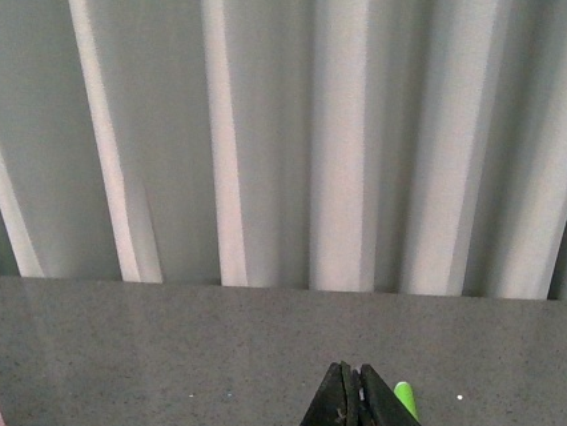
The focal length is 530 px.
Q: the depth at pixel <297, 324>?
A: about 56.7 cm
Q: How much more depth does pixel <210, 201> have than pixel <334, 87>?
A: about 10.6 cm
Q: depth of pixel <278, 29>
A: about 53.6 cm
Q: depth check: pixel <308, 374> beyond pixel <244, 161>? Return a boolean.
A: false
